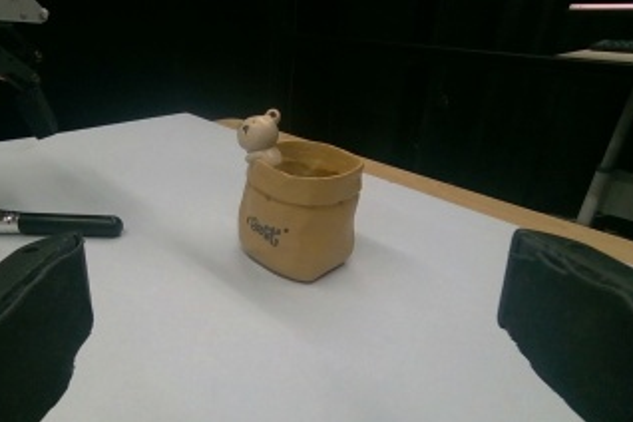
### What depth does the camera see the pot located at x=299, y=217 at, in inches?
around 10.7 inches

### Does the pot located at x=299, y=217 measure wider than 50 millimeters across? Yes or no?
yes

